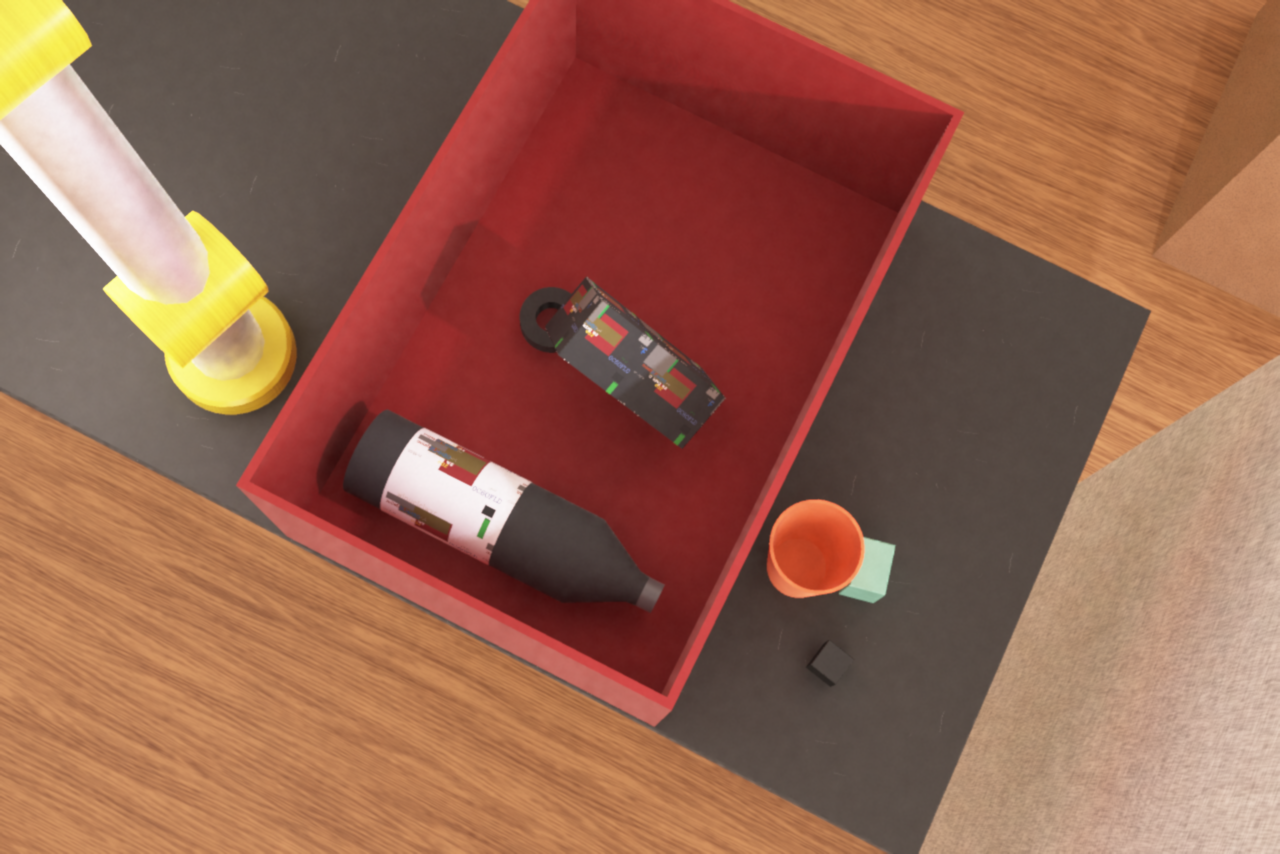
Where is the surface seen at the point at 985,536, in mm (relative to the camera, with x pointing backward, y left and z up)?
(-1406, -344, -109)

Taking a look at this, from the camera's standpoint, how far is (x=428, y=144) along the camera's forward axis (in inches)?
58.52

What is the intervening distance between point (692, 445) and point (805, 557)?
0.517 ft

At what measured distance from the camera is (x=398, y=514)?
1320 mm

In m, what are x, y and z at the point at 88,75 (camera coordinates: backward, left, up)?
(-1.487, 0.581, 0.370)

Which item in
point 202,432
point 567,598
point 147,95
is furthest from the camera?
point 147,95

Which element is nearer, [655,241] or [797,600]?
[797,600]

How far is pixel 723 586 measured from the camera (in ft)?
3.796

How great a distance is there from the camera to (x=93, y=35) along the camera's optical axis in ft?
4.918

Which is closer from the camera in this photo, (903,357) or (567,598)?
(567,598)

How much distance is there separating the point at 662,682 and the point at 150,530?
1047mm

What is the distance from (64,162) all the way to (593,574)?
56.8cm

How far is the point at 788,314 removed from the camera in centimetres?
145.4

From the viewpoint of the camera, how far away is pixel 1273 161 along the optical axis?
192.5 cm

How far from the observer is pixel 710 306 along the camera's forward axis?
57.16 inches

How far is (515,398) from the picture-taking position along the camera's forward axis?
4.643ft

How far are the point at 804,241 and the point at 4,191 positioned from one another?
0.826 m
